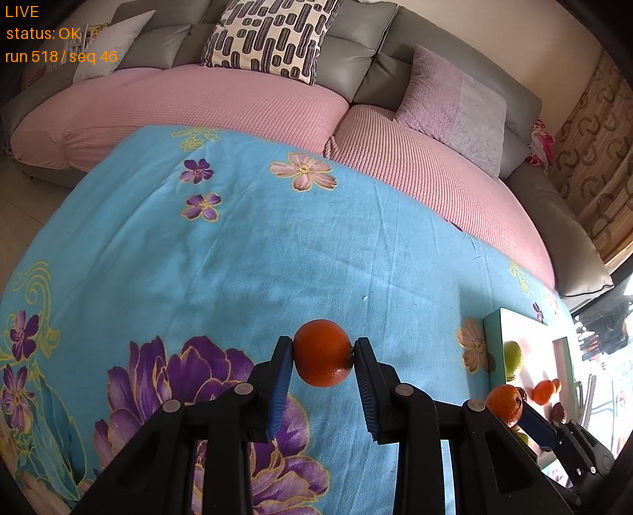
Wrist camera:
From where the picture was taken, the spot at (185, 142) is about 25.7 cm away.
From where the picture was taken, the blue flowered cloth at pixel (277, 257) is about 21.8 cm away.
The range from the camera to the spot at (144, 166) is 21.6 cm.
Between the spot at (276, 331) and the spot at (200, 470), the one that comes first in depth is the spot at (200, 470).
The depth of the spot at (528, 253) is 44.3 cm.
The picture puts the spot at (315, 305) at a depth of 20.7 cm.
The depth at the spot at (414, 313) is 23.7 cm.
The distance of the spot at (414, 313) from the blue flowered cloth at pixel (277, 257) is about 14.8 cm.
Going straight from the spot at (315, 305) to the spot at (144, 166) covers 26.6 cm.
